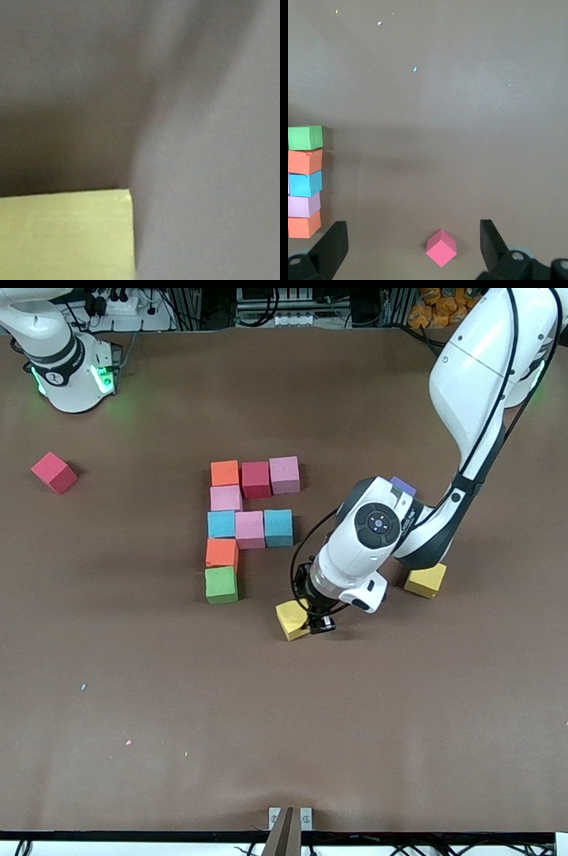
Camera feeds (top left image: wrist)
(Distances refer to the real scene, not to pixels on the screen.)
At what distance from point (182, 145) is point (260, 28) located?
48 mm

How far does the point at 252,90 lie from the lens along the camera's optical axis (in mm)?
182

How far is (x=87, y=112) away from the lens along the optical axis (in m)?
0.178

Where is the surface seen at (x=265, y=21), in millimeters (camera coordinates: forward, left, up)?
(171, -40, 38)

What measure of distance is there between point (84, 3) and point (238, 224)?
0.107m

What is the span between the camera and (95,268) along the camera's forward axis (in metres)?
0.147

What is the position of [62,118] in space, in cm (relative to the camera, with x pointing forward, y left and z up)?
(17.8, 2.7, 0.8)

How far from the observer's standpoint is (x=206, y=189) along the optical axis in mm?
200

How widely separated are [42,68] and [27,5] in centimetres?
2.1

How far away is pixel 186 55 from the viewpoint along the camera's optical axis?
17.3 centimetres

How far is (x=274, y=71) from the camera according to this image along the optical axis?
0.180 m

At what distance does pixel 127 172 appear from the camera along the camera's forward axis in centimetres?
19.2

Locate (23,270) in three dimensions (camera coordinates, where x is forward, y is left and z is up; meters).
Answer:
(0.146, 0.034, -0.038)

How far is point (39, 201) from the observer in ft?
0.563

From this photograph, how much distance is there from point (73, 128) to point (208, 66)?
0.167 feet

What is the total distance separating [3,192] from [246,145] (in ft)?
0.300

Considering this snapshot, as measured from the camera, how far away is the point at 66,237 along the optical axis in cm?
15.7
